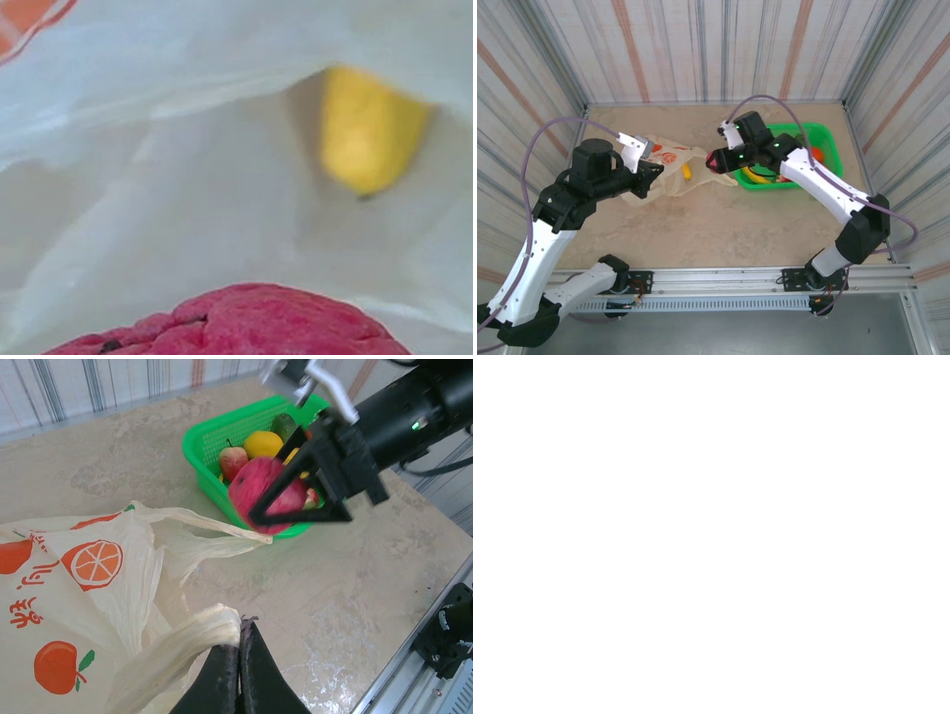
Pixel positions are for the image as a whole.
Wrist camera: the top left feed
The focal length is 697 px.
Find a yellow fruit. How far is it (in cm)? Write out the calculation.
Pixel: (369, 127)
Edges: (322, 114), (412, 159)
Span in pixels = √((412 − 322)² + (159 − 114)²) = 101 px
Real span ≈ 4.5 cm
Depth = focal length × real span ÷ span in pixels = 697 × 4.5 ÷ 101 = 31.1 cm
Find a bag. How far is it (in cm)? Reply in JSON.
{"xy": [113, 36], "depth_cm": 17.7}
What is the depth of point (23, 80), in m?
0.174
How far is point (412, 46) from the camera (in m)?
0.194
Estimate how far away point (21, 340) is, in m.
0.226
